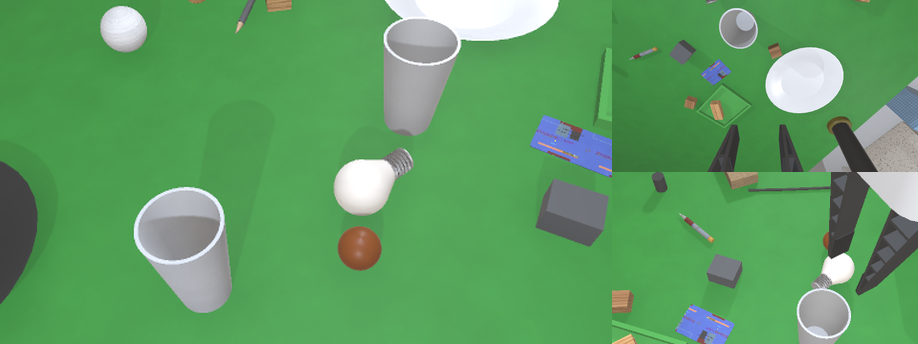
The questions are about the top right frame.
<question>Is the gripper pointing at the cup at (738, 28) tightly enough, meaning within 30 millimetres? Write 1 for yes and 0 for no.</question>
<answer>0</answer>
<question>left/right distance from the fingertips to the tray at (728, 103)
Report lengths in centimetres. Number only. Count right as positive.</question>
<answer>-13.0</answer>
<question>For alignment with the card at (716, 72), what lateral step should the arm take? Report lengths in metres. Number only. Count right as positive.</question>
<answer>-0.152</answer>
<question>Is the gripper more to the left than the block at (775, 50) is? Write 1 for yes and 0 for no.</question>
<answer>1</answer>
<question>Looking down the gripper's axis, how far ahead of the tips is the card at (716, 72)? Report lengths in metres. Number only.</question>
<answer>0.323</answer>
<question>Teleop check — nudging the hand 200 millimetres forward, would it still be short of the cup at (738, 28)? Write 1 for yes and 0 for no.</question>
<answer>1</answer>
